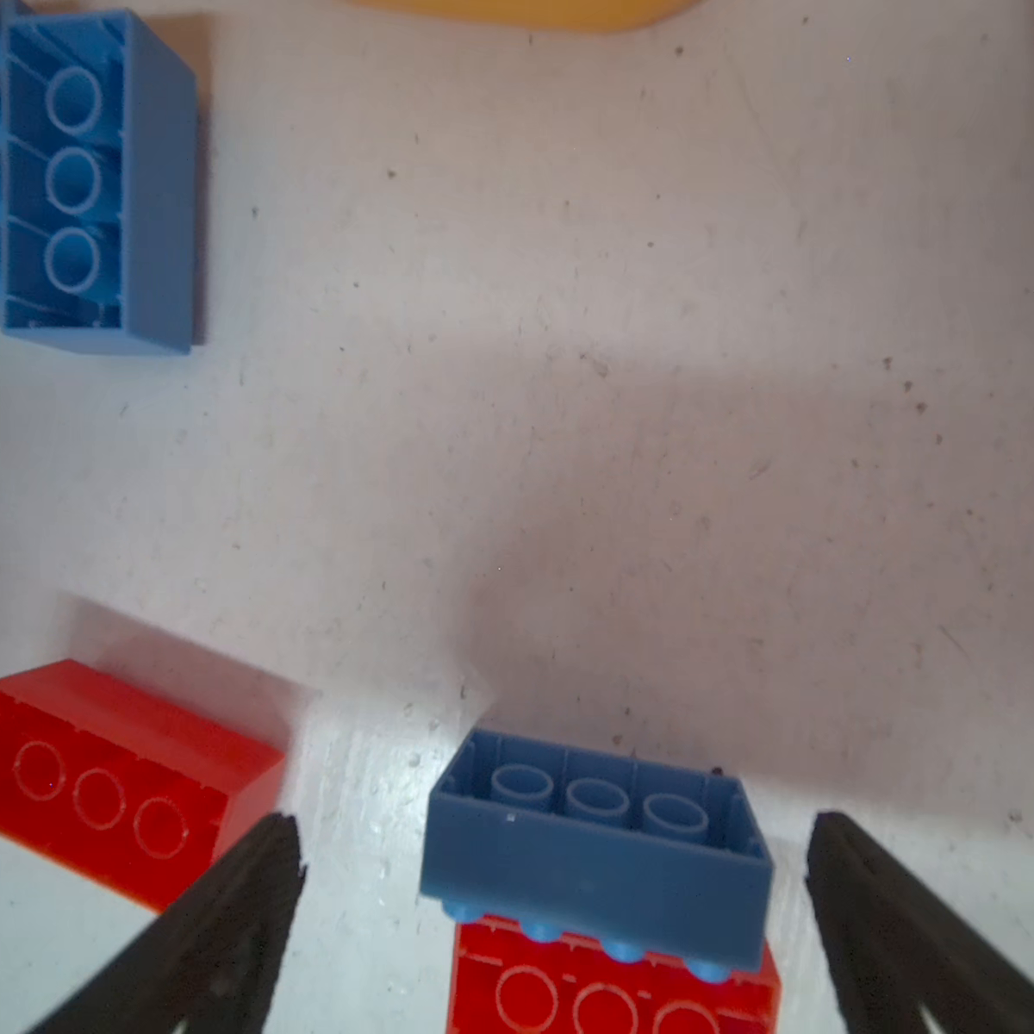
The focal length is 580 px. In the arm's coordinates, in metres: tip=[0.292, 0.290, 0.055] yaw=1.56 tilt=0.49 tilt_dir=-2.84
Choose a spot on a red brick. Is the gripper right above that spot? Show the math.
Red brick: pixel (613, 993)
Going straight down, the gripper lands at: (567, 751)
Error right in the picture ~ 0.011 m
Error up in the picture ~ -0.043 m
Picture right, in the arm's axes = (cos(yaw), sin(yaw)) = (cos(1.56), sin(1.56)) = (0.011, 1.000)
Picture up, in the arm's axes = (-sin(yaw), cos(yaw)) = (-1.000, 0.011)
Move = error right * picture right + error up * picture up = 0.011 * (0.011, 1.000) + (-0.043) * (-1.000, 0.011) = (0.043, 0.011) m
New position = tip + move = (0.292, 0.290) + (0.043, 0.011) = (0.335, 0.301) m
Length of the move = sqrt(0.043**2 + 0.011**2) = 0.044 m
Lined up (within 0.02 m)? 0.044 >= 0.02, so no
